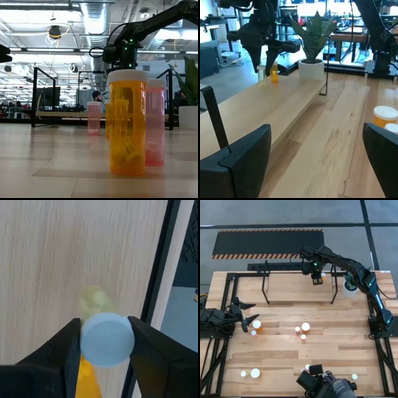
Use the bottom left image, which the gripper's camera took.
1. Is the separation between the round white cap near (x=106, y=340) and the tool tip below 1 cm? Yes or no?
No
